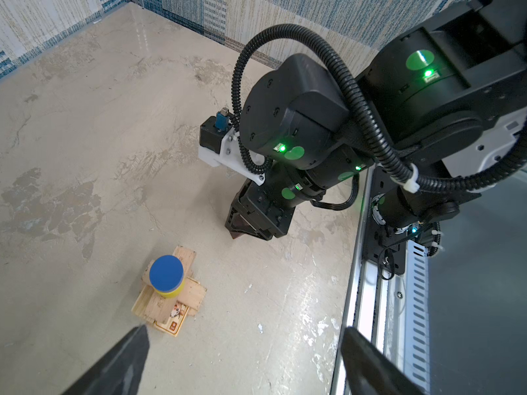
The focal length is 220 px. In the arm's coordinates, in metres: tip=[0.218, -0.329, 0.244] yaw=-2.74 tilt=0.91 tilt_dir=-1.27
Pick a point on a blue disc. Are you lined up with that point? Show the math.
Blue disc: at (166, 270)
Going straight down, the gripper lands at: (221, 306)
Offset right in the image ≈ -0.057 m
Offset up in the image ≈ 0.032 m
Image right, in the arm's axes = (cos(yaw), sin(yaw)) = (cos(-2.74), sin(-2.74)) = (-0.920, -0.391)
Image up, in the arm's axes = (-sin(yaw), cos(yaw)) = (0.391, -0.920)
Move = offset right × image right + offset up × image up = -0.057 × (-0.920, -0.391) + 0.032 × (0.391, -0.920) = (0.065, -0.007) m
New position = tip + move = (0.218, -0.329) + (0.065, -0.007) = (0.283, -0.336) m
Length of the move = √(0.065² + (-0.007)²) = 0.065 m
Lined up (within 0.02 m)? 0.065 ≥ 0.02, so no
